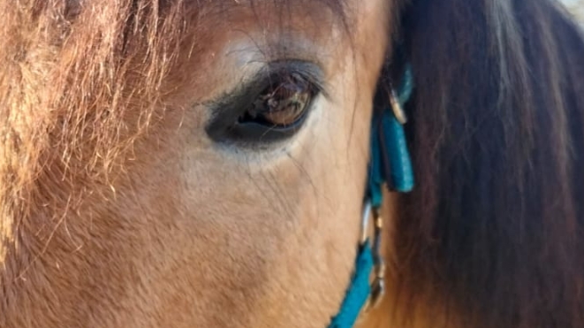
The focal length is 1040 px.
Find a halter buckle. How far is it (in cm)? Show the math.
Position in the image: (375, 248)
Edge pixels: (369, 198), (376, 304)
Size in pixels = sqrt((376 - 369)^2 + (304 - 198)^2) = 106 px
Real size: about 5.8 cm
Distance = focal length * real size / size in pixels = 1040 * 5.8 / 106 = 56.9 cm
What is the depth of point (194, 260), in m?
0.466
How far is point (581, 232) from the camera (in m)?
0.644
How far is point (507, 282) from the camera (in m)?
0.618
